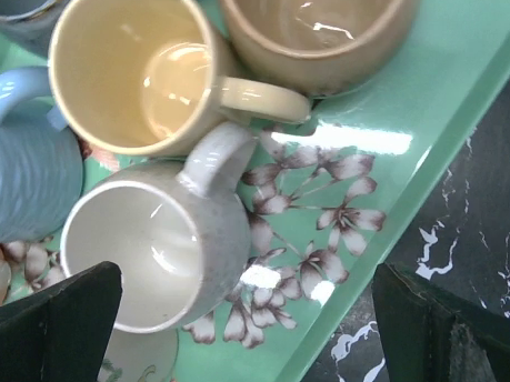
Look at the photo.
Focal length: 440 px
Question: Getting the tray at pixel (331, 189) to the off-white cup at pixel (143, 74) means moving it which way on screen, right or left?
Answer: left

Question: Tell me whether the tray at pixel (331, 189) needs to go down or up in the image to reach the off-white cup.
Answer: up

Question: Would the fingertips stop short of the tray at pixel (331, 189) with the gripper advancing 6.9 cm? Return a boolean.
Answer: true

